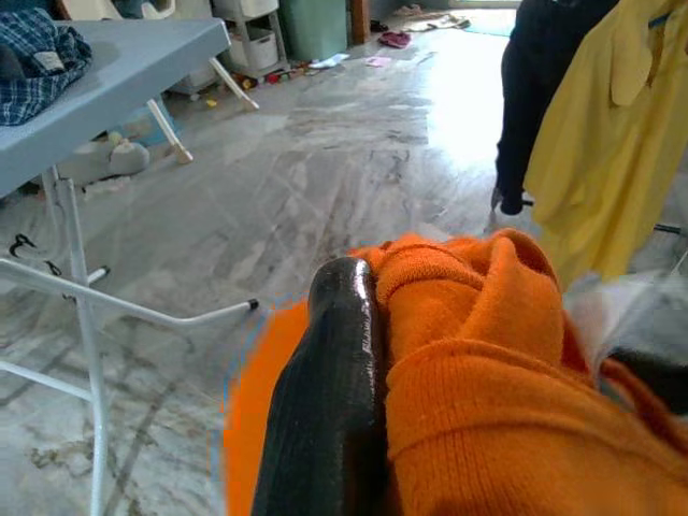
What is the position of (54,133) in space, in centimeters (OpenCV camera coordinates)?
(-35.3, -14.9, 52.4)

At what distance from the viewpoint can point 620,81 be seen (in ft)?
2.318

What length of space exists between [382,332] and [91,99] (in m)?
0.633

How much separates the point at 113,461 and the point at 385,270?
1.128 m

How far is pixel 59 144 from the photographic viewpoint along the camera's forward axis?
53.2 cm

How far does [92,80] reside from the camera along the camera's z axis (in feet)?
1.997

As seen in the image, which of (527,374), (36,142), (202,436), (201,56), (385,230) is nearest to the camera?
(527,374)

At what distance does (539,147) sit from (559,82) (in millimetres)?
118

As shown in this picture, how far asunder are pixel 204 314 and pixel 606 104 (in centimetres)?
98.4

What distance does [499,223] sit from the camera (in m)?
1.403

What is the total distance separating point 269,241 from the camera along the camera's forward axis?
1433 millimetres

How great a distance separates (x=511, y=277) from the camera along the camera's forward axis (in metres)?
0.073

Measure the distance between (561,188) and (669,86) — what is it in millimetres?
251

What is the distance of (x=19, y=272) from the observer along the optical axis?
2.317ft

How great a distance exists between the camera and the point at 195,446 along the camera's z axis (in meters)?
0.980

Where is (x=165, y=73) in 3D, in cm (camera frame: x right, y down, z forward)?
(-27.9, -28.1, 66.4)

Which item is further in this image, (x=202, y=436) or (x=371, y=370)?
(x=202, y=436)

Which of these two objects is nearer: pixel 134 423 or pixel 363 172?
pixel 134 423

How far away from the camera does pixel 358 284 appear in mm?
77

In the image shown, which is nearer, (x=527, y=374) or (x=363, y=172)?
(x=527, y=374)

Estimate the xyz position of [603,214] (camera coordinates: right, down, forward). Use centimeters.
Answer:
(52.9, -9.1, 90.9)

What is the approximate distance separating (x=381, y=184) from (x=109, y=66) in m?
1.072

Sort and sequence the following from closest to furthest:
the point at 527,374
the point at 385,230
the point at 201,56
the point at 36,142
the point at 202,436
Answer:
the point at 527,374, the point at 36,142, the point at 201,56, the point at 202,436, the point at 385,230
